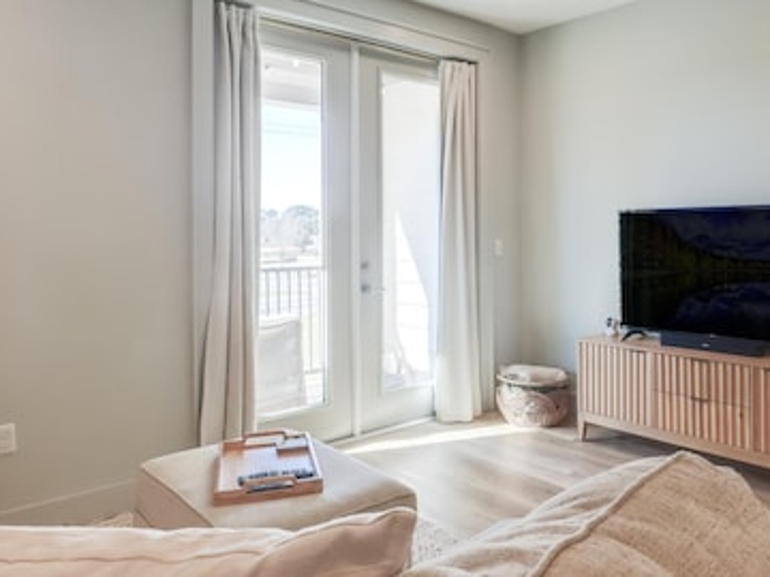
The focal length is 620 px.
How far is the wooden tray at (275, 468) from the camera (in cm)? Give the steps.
Endpoints: (213, 491), (323, 476)
Real span: about 34.4 cm
Span in the image = sqrt((323 - 213)^2 + (491 - 476)^2) = 111 px
Distance = focal length * real span / span in the image = 620 * 34.4 / 111 = 192.1 cm
